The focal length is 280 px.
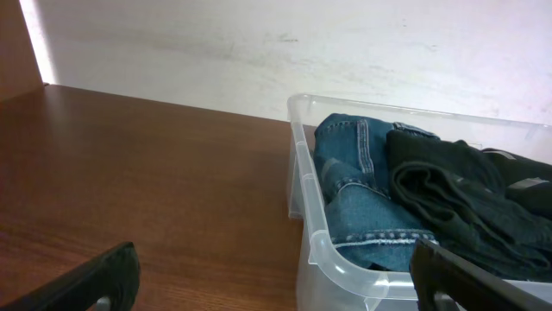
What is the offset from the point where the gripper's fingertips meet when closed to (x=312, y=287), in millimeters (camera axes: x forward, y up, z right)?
(119, -67, 28)

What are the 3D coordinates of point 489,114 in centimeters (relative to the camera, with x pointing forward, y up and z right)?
(58.7, 8.9, 44.9)

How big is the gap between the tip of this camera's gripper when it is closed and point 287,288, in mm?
206

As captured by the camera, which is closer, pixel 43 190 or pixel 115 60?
pixel 43 190

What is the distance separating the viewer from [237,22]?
54.0 cm

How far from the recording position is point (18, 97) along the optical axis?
0.555m

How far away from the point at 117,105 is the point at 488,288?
0.657 metres

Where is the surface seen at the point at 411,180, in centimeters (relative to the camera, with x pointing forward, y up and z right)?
(25.6, -2.2, 12.3)

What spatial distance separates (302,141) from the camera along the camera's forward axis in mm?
261

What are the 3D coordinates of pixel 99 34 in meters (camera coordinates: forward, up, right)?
(0.574, 0.251, -0.368)

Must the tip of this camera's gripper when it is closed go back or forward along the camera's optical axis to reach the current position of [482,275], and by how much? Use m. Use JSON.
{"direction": "back", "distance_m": 0.027}

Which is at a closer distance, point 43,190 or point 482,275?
point 482,275

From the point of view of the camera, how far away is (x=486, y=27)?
508 mm

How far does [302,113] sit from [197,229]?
0.643 feet

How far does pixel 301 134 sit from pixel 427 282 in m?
0.198

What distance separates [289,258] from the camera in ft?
1.008

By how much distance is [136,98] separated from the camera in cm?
62.9

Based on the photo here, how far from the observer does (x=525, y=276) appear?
21.1cm

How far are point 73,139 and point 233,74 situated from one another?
0.312 m

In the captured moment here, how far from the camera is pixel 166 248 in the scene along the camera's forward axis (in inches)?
11.66

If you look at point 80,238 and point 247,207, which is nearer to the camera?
point 80,238

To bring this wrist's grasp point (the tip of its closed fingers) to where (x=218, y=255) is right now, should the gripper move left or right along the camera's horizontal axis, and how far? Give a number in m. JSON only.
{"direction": "left", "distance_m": 0.062}

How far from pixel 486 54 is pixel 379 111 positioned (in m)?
0.334

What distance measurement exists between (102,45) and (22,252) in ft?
1.539

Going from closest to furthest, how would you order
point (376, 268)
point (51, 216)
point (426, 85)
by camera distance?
point (376, 268) → point (51, 216) → point (426, 85)

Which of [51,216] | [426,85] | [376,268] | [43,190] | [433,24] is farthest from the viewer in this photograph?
[426,85]

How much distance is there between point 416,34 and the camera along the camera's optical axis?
0.523 m
